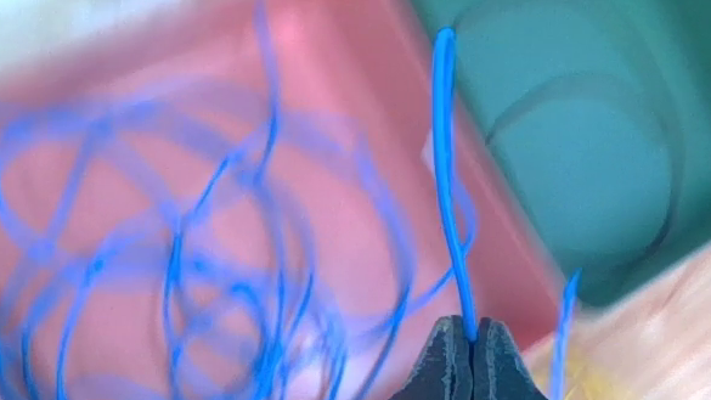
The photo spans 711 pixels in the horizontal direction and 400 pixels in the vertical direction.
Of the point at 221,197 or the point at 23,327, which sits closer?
the point at 23,327

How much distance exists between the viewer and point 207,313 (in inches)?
13.41

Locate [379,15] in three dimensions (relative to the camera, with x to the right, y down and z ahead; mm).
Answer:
(11, -76, 332)

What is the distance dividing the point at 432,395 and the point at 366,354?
25.7cm

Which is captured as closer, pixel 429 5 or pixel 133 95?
pixel 133 95

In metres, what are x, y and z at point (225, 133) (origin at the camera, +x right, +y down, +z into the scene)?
(-0.055, -0.029, 0.359)

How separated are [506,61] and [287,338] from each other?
7.15 inches

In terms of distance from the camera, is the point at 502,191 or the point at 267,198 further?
the point at 267,198

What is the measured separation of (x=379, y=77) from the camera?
14.05 inches

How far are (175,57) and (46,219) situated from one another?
84 mm

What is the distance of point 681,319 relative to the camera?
411mm

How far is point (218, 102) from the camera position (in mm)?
360

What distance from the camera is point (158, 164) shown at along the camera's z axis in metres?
0.348

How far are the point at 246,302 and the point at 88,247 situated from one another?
66 mm

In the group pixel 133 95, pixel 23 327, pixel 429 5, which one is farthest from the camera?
pixel 429 5

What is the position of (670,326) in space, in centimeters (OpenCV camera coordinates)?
(17.1, 6.9, 40.8)

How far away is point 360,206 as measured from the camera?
1.211ft

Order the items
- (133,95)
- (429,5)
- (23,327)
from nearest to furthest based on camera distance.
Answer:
(23,327)
(133,95)
(429,5)

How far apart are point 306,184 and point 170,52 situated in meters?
0.078

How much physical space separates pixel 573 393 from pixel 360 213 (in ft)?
0.461

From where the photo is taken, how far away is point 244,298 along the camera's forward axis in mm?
346

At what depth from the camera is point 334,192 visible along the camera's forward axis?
36.7 centimetres

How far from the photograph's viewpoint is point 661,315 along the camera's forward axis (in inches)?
16.05
